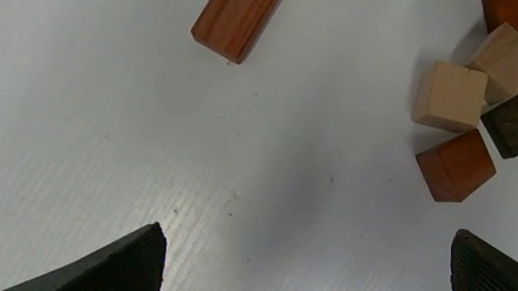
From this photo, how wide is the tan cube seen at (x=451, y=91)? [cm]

3.5 centimeters

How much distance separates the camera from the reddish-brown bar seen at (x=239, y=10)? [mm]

284 millimeters.

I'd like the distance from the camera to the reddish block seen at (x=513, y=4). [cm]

Around 30.2 centimeters.

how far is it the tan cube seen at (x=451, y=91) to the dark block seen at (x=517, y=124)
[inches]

Roughly 1.9 inches.

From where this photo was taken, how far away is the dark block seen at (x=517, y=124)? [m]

That's 0.299 meters.

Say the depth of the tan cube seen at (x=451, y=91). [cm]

The depth is 28.0 centimeters.

